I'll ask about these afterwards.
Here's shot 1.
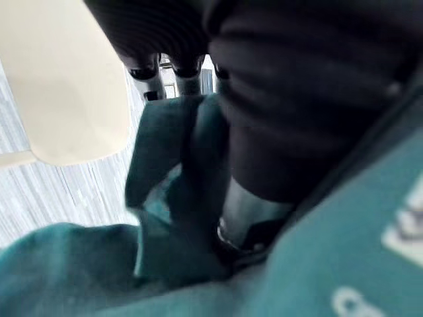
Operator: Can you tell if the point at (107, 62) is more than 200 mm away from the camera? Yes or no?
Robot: Yes
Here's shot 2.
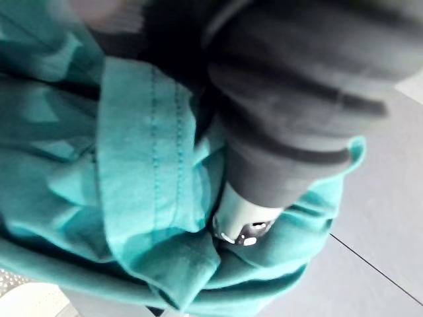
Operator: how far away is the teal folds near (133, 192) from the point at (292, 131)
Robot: 61 mm
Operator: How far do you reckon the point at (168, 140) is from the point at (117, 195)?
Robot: 28 mm
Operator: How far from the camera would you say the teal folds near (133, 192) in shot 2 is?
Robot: 76 mm
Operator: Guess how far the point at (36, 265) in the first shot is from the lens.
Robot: 89 mm
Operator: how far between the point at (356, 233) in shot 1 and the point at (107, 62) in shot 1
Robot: 460 mm
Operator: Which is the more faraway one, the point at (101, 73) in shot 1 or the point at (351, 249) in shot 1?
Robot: The point at (101, 73) in shot 1
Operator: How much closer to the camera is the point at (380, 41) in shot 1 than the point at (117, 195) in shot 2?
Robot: 34 mm
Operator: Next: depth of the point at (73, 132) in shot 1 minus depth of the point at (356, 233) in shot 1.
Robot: 327 mm
